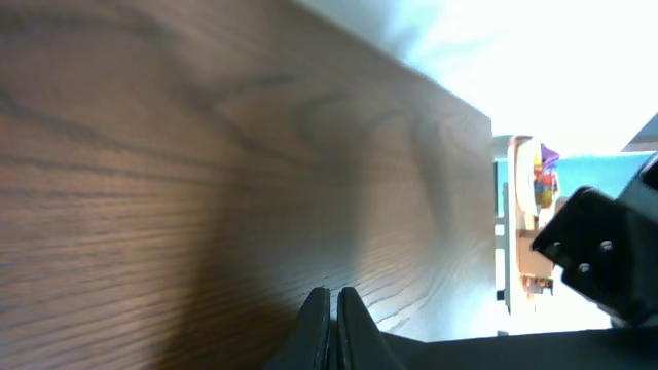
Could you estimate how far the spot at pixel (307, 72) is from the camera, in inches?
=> 11.7 in or so.
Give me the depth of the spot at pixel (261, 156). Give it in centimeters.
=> I'd say 25.3 cm.
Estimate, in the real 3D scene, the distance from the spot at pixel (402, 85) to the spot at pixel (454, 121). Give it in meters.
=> Roughly 0.233 m.
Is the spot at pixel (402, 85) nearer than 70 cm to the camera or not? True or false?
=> True
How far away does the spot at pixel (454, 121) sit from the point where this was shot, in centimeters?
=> 64.0 cm from the camera.
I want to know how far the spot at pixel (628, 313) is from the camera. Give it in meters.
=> It's 0.176 m away.
